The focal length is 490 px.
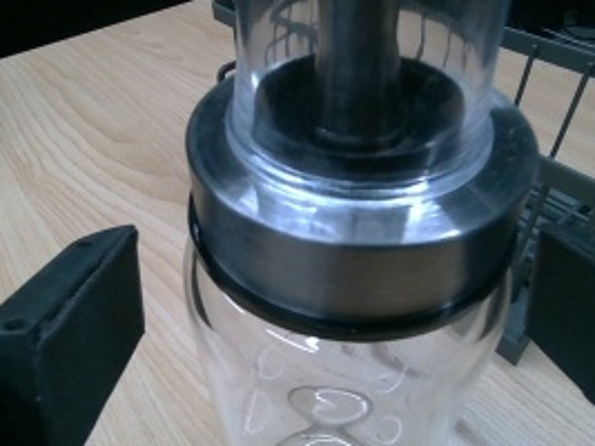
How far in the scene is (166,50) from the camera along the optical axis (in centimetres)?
46.8

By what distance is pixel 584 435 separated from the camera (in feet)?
0.655

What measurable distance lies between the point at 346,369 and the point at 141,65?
1.434 ft

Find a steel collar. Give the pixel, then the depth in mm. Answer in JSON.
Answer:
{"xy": [362, 248], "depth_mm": 57}

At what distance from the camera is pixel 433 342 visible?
67 millimetres

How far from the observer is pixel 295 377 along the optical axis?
0.075m

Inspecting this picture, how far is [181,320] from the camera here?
0.242 meters

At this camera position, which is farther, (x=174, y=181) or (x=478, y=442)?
(x=174, y=181)

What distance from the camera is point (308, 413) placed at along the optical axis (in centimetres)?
8.2

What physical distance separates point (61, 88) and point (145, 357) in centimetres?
29.7

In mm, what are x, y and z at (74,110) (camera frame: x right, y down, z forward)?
(-183, -92, 391)

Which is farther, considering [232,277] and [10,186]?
[10,186]

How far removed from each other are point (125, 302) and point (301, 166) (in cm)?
4.7

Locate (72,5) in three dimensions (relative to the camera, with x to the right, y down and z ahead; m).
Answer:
(-0.644, -0.621, 1.351)

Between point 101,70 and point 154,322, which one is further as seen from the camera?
point 101,70

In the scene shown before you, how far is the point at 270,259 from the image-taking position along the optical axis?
62 millimetres

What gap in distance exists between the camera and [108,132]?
0.365m

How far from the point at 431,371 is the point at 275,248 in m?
0.034

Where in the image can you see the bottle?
(339, 391)
